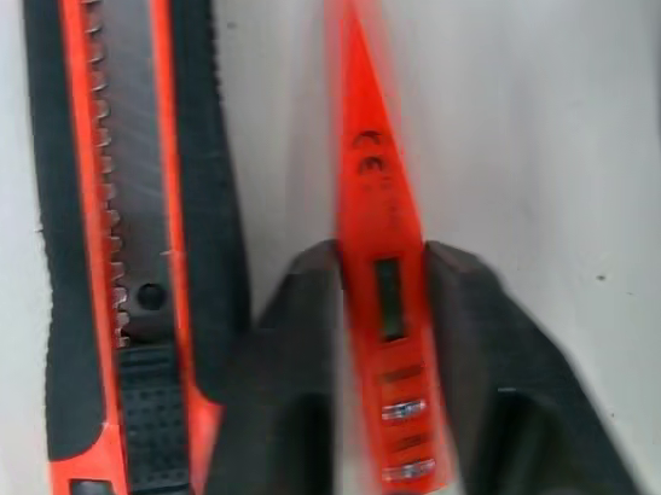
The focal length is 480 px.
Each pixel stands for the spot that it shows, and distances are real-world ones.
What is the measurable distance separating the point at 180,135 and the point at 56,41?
24 millimetres

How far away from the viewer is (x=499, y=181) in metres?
0.104

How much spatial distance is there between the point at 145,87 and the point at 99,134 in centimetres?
1.1

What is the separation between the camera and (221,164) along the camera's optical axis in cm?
8.2

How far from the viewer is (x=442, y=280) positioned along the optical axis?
0.277 feet

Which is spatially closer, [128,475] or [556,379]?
[556,379]

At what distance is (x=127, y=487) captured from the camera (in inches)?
3.32

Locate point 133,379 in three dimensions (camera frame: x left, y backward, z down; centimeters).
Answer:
(3.3, -8.1, 2.2)

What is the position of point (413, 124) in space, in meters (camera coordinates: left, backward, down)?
(-0.018, -0.101, -0.026)

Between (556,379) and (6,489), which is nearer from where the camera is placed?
(556,379)

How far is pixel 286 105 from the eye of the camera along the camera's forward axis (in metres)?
0.096

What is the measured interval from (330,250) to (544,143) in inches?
2.14

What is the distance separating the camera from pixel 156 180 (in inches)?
3.18

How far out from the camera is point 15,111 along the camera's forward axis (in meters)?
0.090

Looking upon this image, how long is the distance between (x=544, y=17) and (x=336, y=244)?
66 mm

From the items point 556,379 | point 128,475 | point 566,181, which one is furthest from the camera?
point 566,181

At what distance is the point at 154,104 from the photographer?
0.260ft

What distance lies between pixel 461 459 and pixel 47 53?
0.300 ft

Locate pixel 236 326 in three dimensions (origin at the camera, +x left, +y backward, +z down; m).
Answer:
(0.016, -0.084, 0.014)

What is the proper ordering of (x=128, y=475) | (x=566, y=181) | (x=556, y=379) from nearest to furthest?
(x=556, y=379) < (x=128, y=475) < (x=566, y=181)

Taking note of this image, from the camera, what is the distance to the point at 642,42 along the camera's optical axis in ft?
0.334

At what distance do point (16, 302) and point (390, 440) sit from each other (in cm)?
8.1
